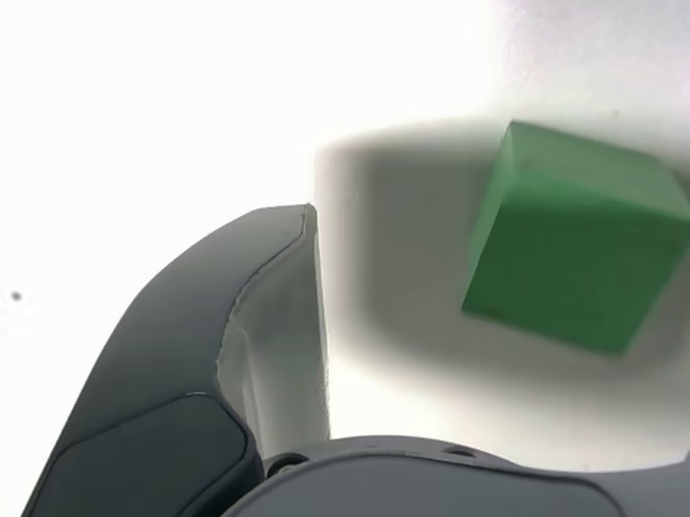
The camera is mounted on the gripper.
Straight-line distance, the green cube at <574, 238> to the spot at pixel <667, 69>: 52 mm.
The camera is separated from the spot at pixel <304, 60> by 165 mm.
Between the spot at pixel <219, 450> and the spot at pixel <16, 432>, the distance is 282 mm.
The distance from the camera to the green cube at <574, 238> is 134 mm.
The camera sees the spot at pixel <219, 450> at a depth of 66 mm.
